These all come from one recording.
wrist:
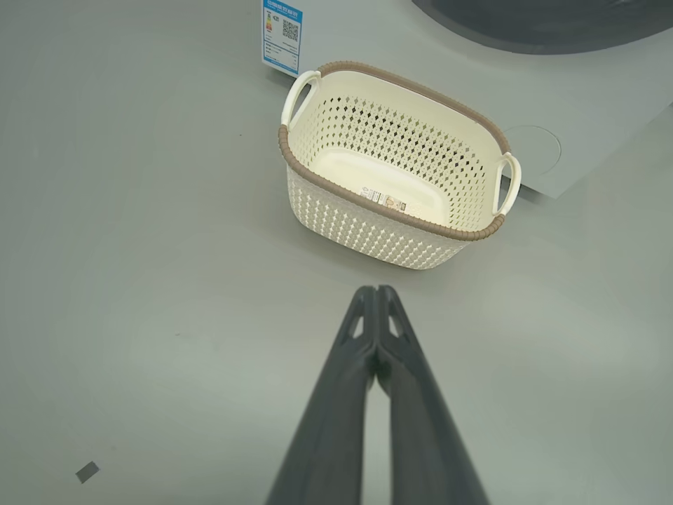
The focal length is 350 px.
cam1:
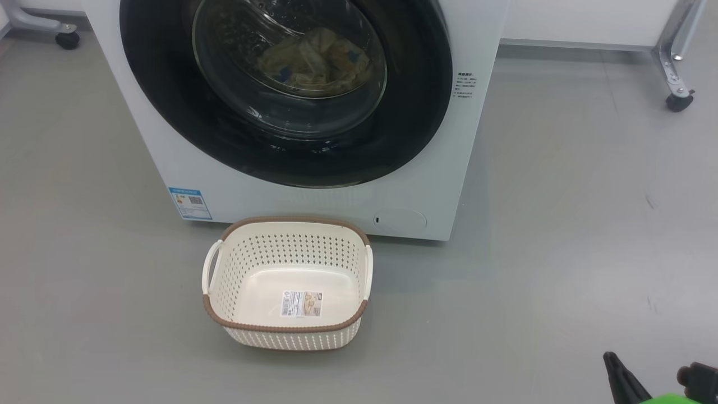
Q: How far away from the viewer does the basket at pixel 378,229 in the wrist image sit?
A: 407 mm
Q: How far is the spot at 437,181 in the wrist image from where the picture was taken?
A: 555 mm
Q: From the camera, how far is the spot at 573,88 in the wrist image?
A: 417 mm
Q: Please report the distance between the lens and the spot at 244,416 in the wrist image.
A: 394 mm
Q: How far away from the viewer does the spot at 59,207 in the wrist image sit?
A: 474 mm
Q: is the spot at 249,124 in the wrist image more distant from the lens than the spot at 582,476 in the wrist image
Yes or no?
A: yes
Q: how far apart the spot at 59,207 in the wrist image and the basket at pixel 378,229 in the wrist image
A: 413 mm
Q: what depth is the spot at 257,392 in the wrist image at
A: 407 mm
